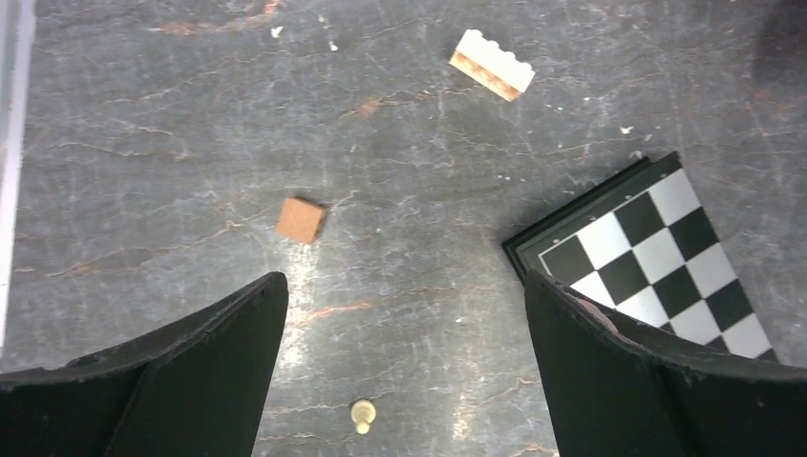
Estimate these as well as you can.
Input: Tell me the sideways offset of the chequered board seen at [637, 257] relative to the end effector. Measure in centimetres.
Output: Right: 19.0cm
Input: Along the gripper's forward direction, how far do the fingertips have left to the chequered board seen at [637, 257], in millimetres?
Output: 115mm
